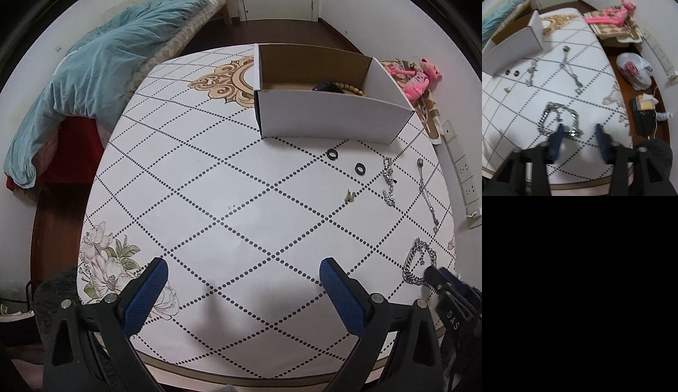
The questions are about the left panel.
The white cardboard box seen at x=328, y=114 appears at a camera distance of 6.0 inches.
Between the point at x=318, y=348 and the white cardboard box seen at x=328, y=114, the distance is 8.9 inches.
Of the point at x=320, y=92 and the patterned tablecloth seen at x=211, y=180, the more remote from the camera is the patterned tablecloth seen at x=211, y=180.
From the viewpoint of this photo, the point at x=116, y=112 is 10.6 inches away.
The range from the camera to the point at x=318, y=348 is 4.8 inches.
The point at x=360, y=131 has a depth from the camera of 6.5 inches.
